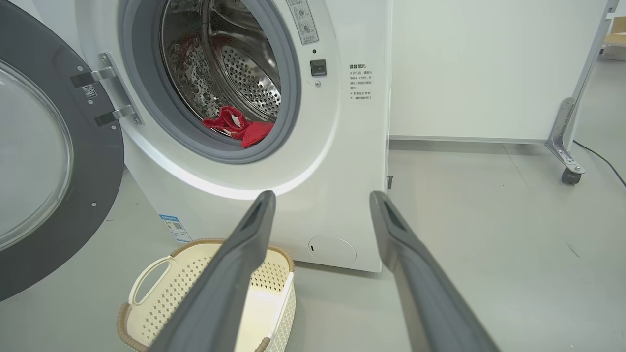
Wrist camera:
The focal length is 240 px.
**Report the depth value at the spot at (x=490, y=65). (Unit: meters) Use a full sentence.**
From where the picture was taken, the spot at (x=490, y=65) is about 0.741 meters away.

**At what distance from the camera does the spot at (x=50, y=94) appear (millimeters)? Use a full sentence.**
From the lens, the spot at (x=50, y=94) is about 342 millimeters away.

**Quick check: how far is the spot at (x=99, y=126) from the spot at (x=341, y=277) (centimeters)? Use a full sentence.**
The distance from the spot at (x=99, y=126) to the spot at (x=341, y=277) is 56.4 centimeters.

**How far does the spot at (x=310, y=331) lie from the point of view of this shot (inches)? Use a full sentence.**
Looking through the camera, the spot at (x=310, y=331) is about 18.5 inches away.

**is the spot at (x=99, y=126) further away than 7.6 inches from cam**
yes

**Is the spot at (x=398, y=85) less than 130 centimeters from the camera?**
yes

